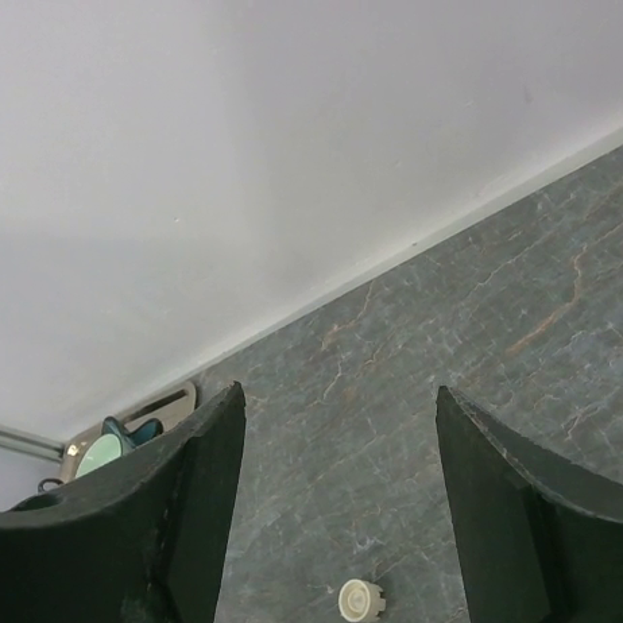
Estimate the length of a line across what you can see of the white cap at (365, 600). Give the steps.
Actual size ~ 3.9 cm
Edges: (339, 600), (384, 600)
Apparent size = 384 - 339 = 45 px
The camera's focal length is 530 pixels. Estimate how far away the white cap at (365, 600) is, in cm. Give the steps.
Distance = focal length * actual size / apparent size = 530 * 3.9 / 45 = 45.9 cm
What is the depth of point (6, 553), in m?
0.05
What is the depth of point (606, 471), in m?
0.39
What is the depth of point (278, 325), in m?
0.71
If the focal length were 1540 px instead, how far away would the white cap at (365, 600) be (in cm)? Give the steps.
Distance = focal length * actual size / apparent size = 1540 * 3.9 / 45 = 133.5 cm
